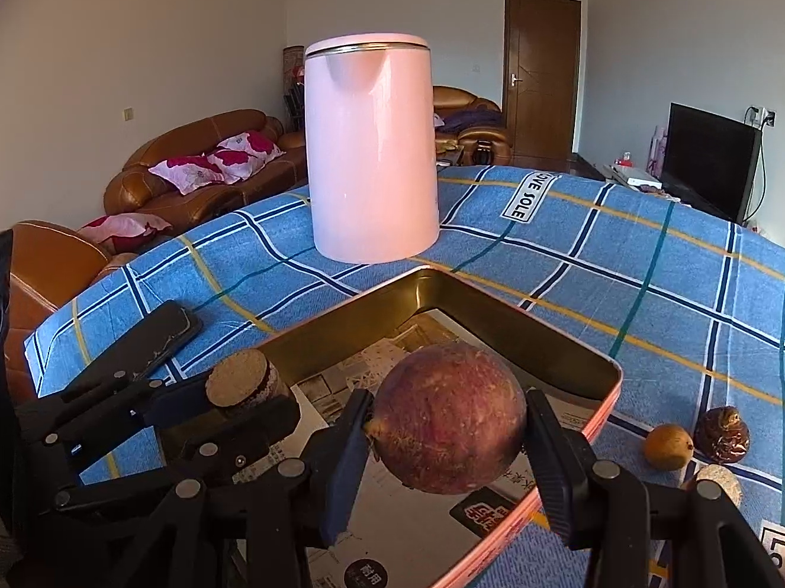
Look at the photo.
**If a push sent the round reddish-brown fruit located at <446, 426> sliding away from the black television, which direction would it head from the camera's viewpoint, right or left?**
Left

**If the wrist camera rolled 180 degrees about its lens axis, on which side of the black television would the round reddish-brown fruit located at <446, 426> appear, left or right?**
Right

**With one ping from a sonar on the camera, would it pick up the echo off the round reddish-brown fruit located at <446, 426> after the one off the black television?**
No

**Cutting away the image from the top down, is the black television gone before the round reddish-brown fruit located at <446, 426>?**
Yes

